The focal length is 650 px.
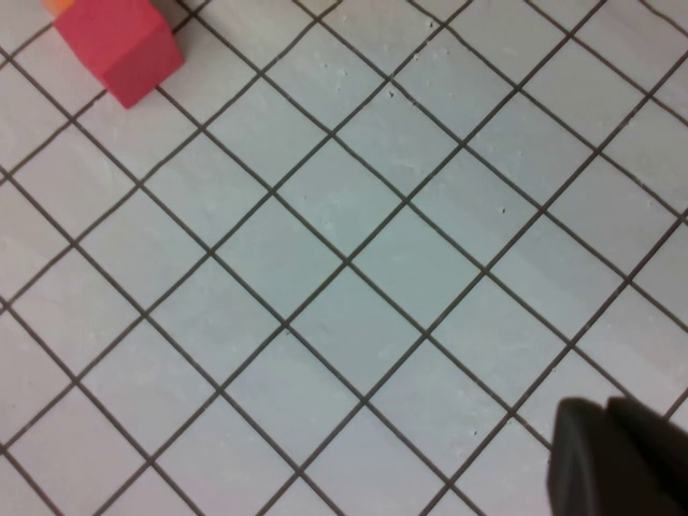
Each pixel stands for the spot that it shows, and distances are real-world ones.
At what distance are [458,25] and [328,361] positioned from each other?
6.96 inches

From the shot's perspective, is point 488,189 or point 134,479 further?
point 488,189

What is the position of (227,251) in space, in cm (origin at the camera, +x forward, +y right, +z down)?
(29.5, -5.2, -1.0)

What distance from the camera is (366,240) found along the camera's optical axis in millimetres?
296

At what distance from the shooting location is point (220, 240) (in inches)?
11.67

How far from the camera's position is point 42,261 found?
0.296m

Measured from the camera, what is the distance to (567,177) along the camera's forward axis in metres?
0.303

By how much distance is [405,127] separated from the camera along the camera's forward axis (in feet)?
1.016

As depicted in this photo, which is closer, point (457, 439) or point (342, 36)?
point (457, 439)

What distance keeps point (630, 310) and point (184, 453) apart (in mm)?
202

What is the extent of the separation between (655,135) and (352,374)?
0.181 meters

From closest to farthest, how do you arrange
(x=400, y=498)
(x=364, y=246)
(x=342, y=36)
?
(x=400, y=498)
(x=364, y=246)
(x=342, y=36)

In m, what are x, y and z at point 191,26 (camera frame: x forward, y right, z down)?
(0.324, -0.074, -0.122)

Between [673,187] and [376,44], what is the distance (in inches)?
6.08

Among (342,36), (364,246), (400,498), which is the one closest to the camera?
(400,498)

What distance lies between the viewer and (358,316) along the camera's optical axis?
0.944 feet

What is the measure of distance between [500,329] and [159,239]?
0.518ft

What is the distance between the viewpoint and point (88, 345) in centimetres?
28.6

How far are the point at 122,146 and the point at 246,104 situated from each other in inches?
2.43

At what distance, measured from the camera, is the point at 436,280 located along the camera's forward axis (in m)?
0.292

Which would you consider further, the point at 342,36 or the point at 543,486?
the point at 342,36

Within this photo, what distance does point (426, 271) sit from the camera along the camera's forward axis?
11.52 inches

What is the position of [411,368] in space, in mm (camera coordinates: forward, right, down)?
(282, 30, 41)
